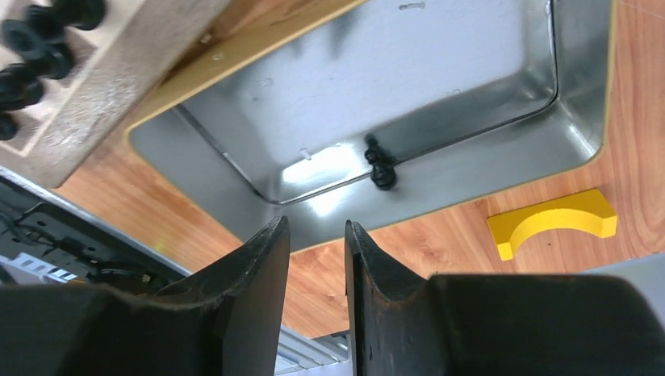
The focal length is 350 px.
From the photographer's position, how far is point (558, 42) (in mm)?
159

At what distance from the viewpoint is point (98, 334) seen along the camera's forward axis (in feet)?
0.10

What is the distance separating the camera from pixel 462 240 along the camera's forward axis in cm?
28.7

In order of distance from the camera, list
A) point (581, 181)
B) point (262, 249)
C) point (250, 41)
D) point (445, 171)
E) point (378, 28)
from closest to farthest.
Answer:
point (262, 249) < point (250, 41) < point (378, 28) < point (445, 171) < point (581, 181)

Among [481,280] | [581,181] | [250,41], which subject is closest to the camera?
[481,280]

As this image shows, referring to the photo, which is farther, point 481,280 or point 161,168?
point 161,168

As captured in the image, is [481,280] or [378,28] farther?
[378,28]

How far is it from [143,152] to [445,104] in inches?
6.17

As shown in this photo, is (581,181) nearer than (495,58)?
No

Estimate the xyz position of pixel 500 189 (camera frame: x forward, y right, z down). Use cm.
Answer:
(17.4, 8.4, 0.1)

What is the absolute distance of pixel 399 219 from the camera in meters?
0.20

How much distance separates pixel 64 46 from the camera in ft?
0.47

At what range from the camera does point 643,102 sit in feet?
0.63

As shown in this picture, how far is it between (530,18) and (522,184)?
7.7 cm

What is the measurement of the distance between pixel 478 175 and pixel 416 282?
12.6cm

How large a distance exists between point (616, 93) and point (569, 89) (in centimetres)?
4.8

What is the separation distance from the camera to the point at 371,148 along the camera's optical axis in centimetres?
21.3

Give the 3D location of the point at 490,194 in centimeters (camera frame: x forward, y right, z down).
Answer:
(17.6, 8.0, 0.3)

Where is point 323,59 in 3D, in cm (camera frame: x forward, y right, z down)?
(17.3, -0.5, -6.5)

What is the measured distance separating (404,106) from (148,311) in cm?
17.6

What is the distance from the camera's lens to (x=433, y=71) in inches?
6.99

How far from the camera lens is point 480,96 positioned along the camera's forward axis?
18.8 cm

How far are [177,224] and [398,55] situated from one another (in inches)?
8.26
